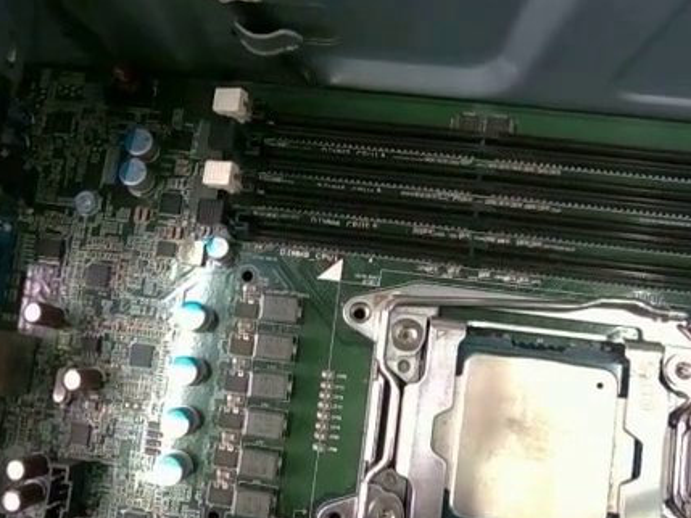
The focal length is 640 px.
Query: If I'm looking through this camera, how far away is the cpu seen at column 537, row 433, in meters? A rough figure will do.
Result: approx. 0.16 meters
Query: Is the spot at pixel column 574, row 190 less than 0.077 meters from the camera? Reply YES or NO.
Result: NO
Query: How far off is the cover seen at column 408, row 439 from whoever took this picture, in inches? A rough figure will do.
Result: approx. 6 inches
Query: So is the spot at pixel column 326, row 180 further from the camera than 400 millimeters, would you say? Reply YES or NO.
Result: NO
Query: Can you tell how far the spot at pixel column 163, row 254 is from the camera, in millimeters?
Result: approx. 177 millimeters
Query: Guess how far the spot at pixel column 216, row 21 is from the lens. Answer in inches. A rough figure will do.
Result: approx. 6 inches
